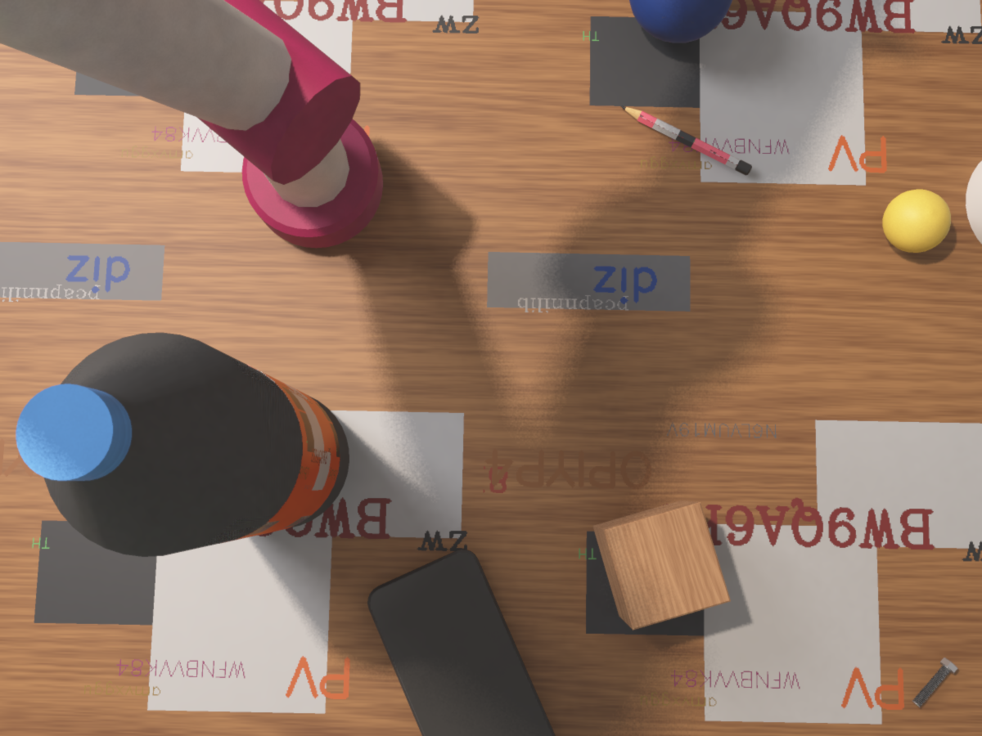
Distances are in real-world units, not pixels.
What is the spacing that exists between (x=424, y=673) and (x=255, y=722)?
0.356 feet

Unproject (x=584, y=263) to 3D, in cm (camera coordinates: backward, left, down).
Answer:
(-62.0, -6.1, -6.8)

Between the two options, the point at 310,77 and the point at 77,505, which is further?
the point at 310,77

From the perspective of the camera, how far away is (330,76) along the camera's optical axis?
1.455 ft

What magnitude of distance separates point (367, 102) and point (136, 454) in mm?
379

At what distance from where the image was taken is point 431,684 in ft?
1.899

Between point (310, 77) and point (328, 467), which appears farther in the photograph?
point (328, 467)

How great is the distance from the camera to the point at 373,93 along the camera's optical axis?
63.3cm

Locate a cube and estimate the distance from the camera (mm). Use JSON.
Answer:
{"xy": [661, 563], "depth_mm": 539}

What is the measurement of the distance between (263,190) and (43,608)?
294 mm

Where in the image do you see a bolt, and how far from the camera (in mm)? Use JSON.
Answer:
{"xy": [934, 681], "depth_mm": 582}

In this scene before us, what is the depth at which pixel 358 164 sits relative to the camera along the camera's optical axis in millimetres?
591

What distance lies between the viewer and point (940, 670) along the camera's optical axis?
0.584 m

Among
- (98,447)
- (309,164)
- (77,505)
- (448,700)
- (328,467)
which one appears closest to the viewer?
(98,447)

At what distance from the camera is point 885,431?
0.607 meters

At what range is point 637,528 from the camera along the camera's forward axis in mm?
542

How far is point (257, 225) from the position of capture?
2.040 ft

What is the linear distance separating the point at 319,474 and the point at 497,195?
0.755 ft

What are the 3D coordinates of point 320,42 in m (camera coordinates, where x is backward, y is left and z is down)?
(-0.637, 0.115, -0.218)
